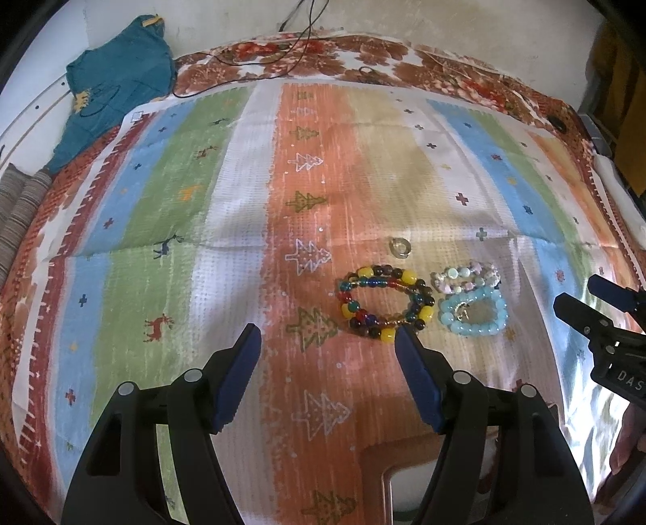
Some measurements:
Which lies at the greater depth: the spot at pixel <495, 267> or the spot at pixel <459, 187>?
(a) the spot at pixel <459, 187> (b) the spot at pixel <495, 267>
(a)

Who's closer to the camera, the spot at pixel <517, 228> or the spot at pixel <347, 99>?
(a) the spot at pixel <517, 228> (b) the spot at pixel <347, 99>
(a)

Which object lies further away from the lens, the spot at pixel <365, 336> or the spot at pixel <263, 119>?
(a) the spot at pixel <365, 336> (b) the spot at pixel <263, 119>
(b)

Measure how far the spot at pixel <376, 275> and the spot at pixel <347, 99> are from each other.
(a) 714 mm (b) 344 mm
(b)

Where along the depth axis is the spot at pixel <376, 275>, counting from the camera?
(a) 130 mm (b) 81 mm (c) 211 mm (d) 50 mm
(c)

